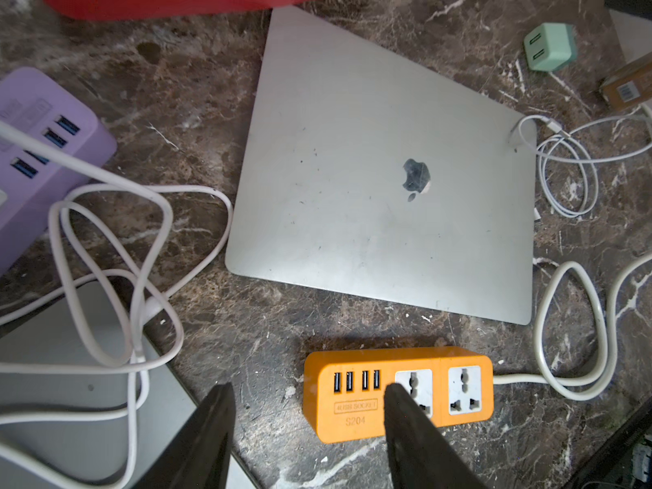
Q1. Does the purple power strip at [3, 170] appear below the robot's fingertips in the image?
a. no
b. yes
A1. a

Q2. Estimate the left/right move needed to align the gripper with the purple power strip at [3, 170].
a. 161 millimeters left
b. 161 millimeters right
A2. a

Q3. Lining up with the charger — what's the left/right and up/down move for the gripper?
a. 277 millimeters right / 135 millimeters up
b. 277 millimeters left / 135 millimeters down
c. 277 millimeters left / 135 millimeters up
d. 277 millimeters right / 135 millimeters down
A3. a

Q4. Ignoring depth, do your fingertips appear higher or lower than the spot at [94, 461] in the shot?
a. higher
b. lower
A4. a

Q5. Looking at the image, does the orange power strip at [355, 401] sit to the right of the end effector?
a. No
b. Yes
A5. b

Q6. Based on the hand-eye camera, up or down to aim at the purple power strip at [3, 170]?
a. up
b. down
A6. a

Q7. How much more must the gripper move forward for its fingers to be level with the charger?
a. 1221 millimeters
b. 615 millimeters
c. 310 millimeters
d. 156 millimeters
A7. c

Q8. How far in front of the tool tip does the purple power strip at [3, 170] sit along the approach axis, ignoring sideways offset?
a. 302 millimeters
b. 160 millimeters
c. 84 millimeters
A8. c

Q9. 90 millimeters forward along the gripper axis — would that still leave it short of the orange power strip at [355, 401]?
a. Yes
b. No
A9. b

